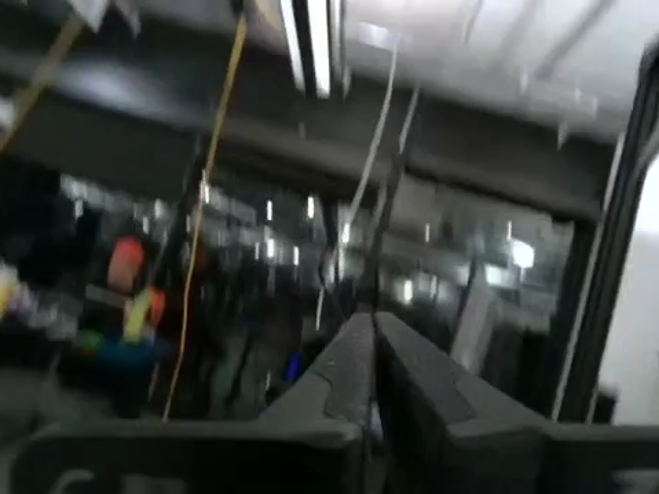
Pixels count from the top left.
distance from camera to the point at (336, 117) (feet) = 11.1
distance from camera to the point at (288, 165) (feet) = 11.3
distance from camera to the point at (315, 146) (feet) = 11.0
distance from camera to the point at (559, 109) (feet) = 9.7
distance from camera to the point at (119, 278) (feet) = 9.5
distance from camera to the point at (215, 187) (feet) = 11.9
